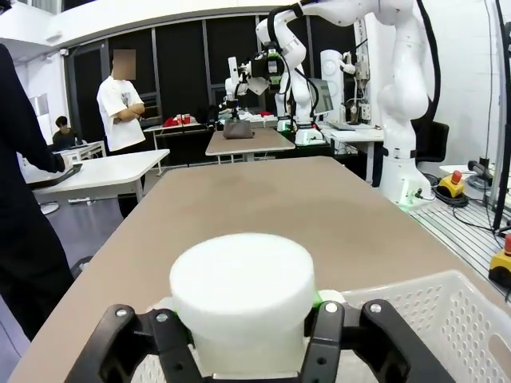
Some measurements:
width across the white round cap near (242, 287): 5.0 centimetres
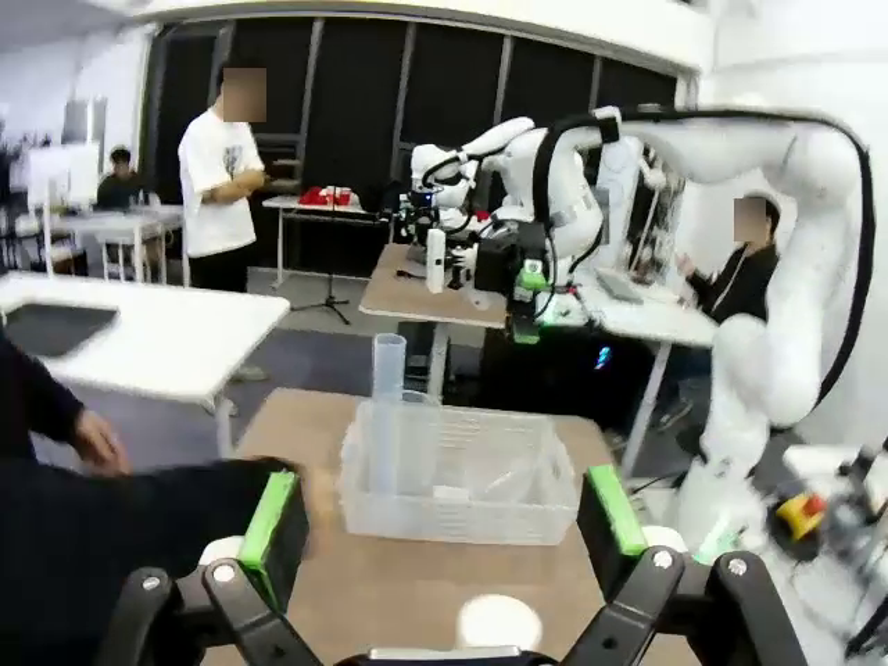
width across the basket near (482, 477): 28.7 centimetres
